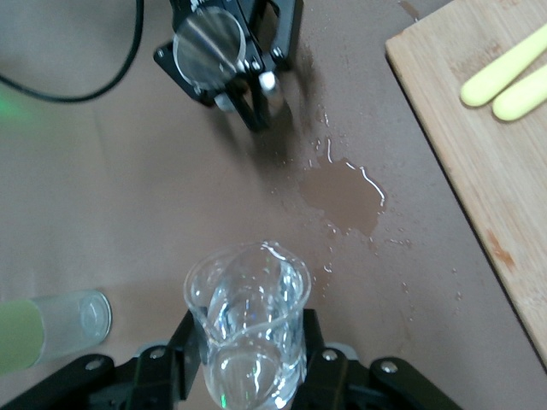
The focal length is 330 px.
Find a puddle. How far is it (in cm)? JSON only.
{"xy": [338, 188], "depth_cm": 31.3}
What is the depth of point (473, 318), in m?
0.261
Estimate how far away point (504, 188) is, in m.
0.245
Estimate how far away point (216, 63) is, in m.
0.222
